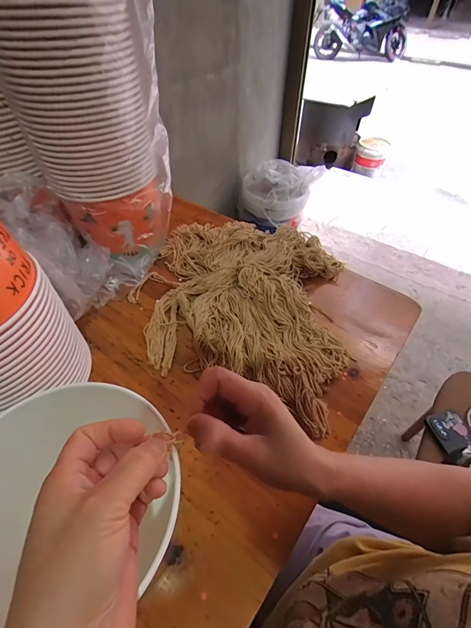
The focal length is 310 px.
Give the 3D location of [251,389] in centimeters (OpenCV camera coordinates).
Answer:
(1.2, 5.7, 23.3)

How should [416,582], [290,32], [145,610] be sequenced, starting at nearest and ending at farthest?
[416,582] → [145,610] → [290,32]

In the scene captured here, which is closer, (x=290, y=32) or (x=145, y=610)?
(x=145, y=610)

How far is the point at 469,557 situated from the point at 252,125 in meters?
1.546

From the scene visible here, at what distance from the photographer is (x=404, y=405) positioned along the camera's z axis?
3.636 feet

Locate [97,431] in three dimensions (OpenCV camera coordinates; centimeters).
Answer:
(-9.4, 8.0, 21.0)

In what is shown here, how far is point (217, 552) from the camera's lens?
0.294 meters

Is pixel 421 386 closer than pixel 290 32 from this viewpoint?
Yes

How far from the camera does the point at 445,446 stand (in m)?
0.623

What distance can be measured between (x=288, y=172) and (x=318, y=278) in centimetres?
98.8

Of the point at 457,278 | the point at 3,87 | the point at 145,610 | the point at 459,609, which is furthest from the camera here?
the point at 457,278

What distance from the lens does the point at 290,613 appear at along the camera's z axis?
0.987 feet

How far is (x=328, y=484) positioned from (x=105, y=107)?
1.559ft

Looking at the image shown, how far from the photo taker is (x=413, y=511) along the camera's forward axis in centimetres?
27.6

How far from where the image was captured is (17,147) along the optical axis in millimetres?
451

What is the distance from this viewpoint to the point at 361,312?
1.600ft

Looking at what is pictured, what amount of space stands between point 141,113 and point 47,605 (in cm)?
50.5

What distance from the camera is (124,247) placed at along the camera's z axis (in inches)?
20.60

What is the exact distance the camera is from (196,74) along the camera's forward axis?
103.0cm

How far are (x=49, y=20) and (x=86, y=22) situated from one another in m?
0.036

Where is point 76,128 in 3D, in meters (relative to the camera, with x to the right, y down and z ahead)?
(-0.204, -0.237, 0.395)

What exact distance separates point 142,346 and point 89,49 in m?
0.359

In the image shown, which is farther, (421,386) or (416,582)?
(421,386)
